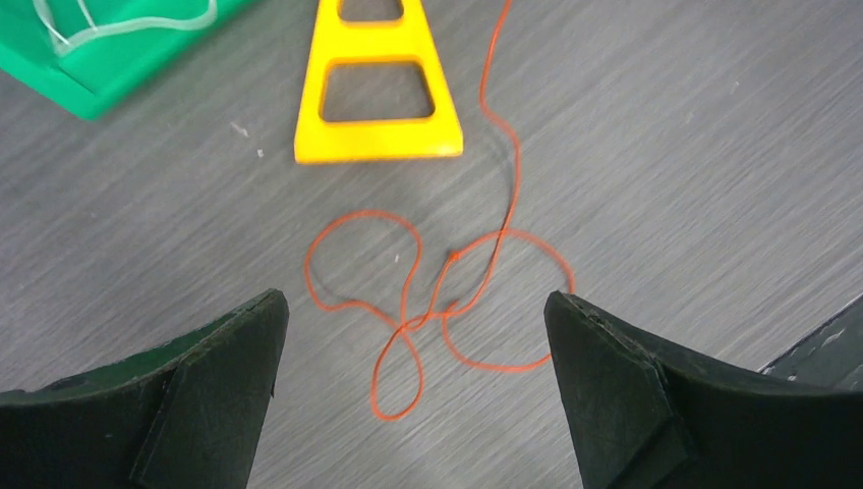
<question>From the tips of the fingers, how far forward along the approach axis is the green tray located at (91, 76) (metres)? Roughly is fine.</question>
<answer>Around 0.12 metres to go.</answer>
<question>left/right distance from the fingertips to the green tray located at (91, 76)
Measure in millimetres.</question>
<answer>Roughly 163 millimetres to the left.</answer>
